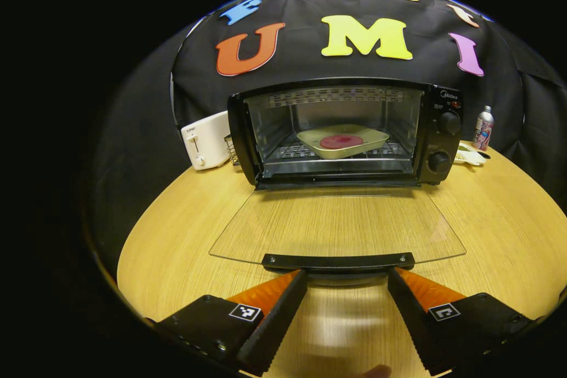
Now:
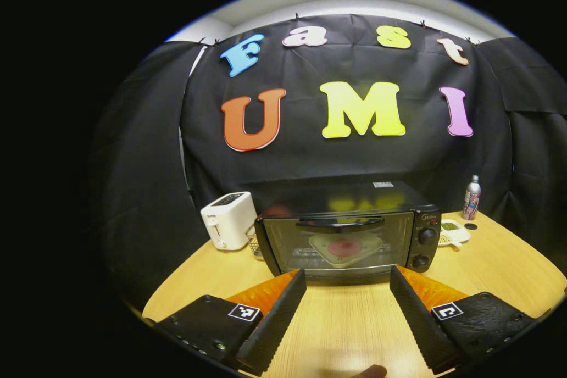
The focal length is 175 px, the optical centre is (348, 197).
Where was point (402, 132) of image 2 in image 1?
[409, 57]
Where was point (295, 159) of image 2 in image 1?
[291, 77]
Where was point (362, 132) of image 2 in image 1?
[365, 52]
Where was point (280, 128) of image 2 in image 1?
[276, 51]
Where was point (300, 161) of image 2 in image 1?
[295, 79]
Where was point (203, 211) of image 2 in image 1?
[183, 129]
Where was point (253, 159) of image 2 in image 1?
[243, 82]
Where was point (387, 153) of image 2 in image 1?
[391, 74]
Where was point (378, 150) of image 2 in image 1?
[382, 72]
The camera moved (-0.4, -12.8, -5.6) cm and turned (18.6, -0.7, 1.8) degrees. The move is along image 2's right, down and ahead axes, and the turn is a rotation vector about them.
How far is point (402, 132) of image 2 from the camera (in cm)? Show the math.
Match in image 1: (409, 57)
Lens distortion: too large to triangulate
Depth ≈ 62.0 cm
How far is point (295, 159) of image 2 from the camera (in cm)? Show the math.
Match in image 1: (291, 77)
Lens distortion: too large to triangulate
Depth ≈ 62.0 cm
